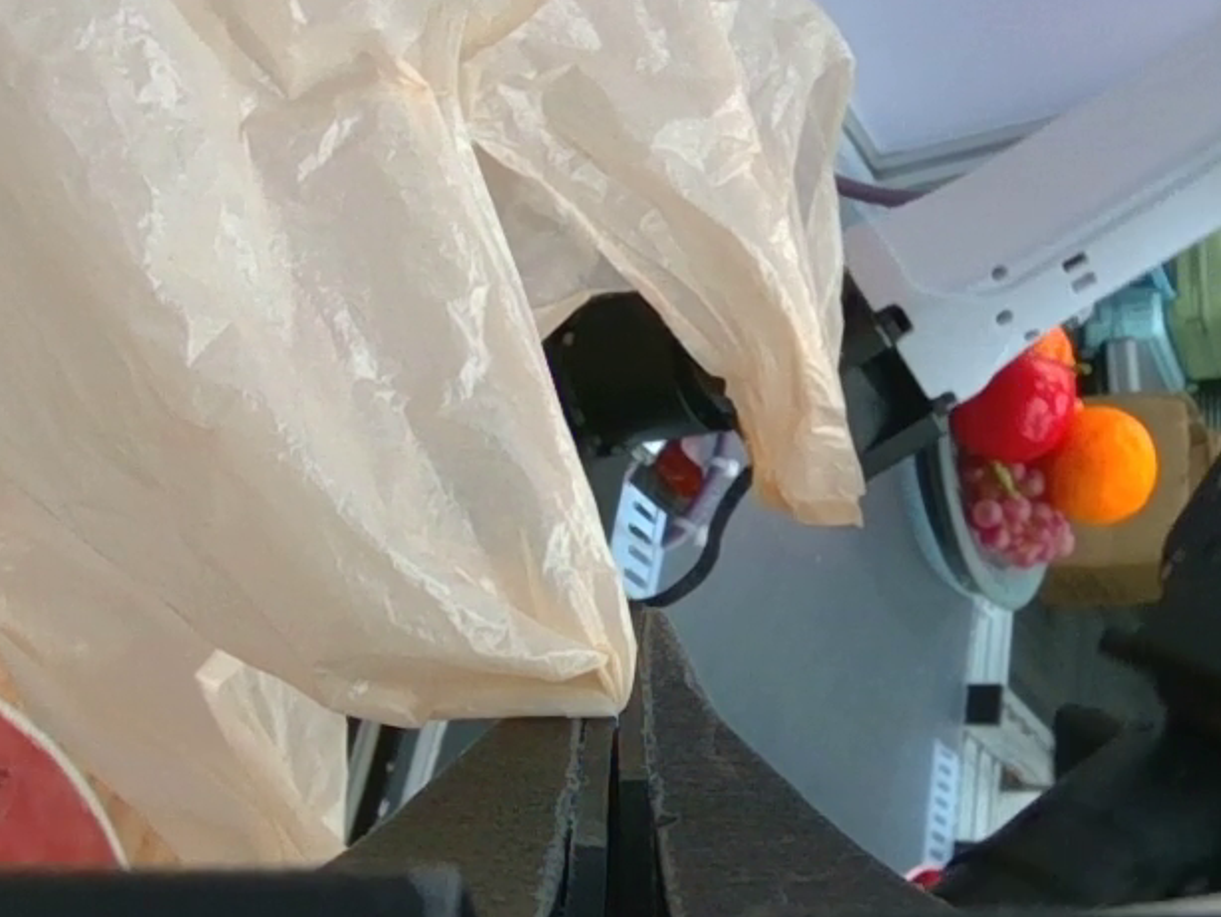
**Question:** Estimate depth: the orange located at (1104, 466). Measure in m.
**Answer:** 0.815 m

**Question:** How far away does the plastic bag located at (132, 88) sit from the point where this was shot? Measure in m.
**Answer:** 0.109 m

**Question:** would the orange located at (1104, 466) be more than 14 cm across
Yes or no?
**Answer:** No

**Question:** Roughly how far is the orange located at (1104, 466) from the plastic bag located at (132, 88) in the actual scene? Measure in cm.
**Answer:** 78.6 cm

